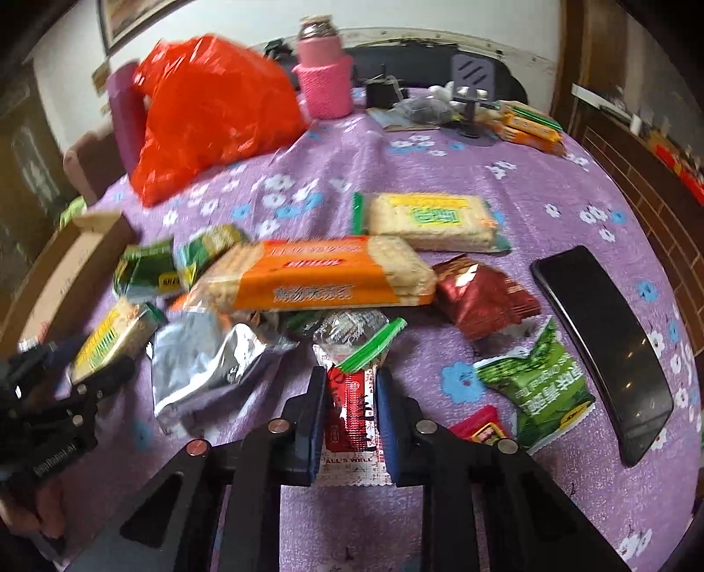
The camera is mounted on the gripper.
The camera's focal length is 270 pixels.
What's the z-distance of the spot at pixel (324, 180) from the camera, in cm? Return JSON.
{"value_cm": 23.1}
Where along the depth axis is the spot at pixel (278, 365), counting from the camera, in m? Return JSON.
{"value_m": 0.138}
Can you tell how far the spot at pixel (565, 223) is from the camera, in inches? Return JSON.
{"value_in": 7.3}
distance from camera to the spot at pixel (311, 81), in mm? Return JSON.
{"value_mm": 298}
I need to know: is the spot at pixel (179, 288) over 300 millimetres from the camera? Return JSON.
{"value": false}
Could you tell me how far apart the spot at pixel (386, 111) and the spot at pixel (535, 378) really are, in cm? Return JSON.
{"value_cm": 42.2}
